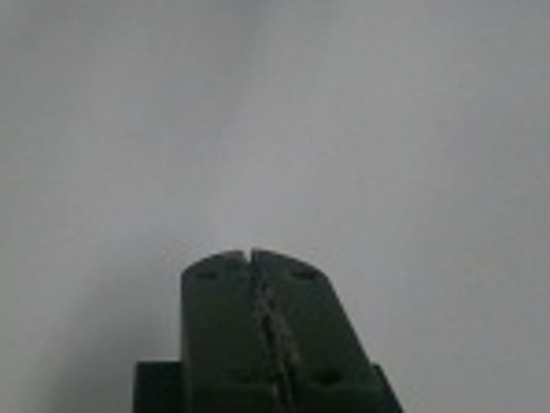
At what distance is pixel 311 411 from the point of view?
7.7 centimetres

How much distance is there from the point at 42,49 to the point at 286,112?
4.5 centimetres

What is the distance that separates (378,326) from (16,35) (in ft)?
0.267

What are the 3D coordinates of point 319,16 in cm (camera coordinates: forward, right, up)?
(16.4, 0.8, 3.7)

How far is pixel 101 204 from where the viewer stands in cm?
13.0

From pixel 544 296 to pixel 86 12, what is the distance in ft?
0.319

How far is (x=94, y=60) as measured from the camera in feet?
0.472

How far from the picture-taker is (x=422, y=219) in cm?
14.7

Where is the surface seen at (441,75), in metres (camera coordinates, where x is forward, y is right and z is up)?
(0.165, 0.032, 0.025)

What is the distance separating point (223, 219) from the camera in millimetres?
135

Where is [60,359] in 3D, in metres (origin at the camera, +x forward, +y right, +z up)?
(0.116, -0.032, -0.023)

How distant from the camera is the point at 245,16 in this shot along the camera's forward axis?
6.26 inches

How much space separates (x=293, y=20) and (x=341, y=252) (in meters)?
0.051

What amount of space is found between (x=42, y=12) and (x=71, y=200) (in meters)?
0.040

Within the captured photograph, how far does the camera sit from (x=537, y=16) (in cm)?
18.2

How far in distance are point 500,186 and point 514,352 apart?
3.3cm

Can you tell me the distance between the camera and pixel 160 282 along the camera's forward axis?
126mm

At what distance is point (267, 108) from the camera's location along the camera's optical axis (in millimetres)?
150
